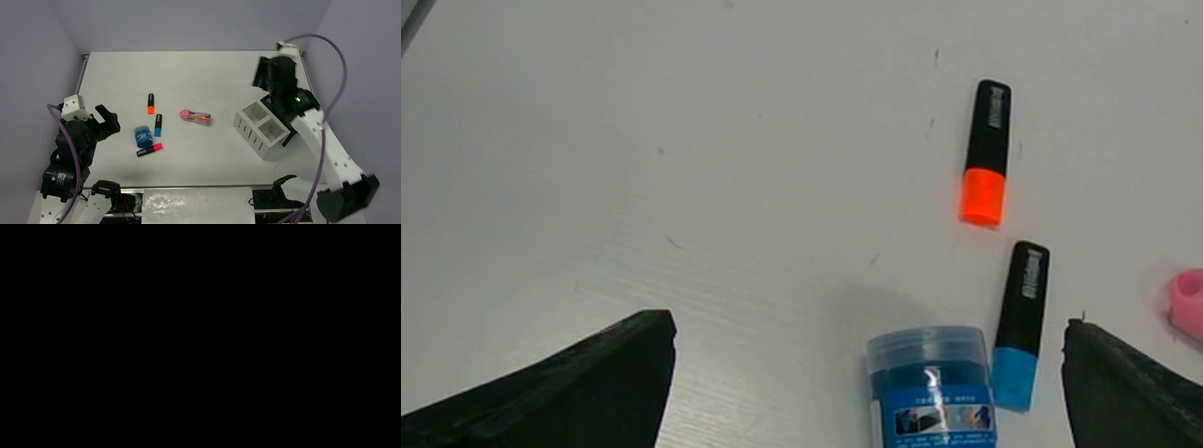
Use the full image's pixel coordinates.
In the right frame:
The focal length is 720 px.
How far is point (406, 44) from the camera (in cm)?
40.1
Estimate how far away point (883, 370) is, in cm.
36.5
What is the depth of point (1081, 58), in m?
0.526
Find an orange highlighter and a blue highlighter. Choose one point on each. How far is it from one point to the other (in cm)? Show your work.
Orange highlighter: pixel (984, 154), depth ≈ 45.9 cm
Blue highlighter: pixel (1020, 324), depth ≈ 42.6 cm
Difference across the image ≈ 10.8 cm
Depth difference = 45.9 - 42.6 = 3.3 cm
Distance = √(difference across the image² + depth difference²) = √(10.8² + 3.3²) = 11.3 cm
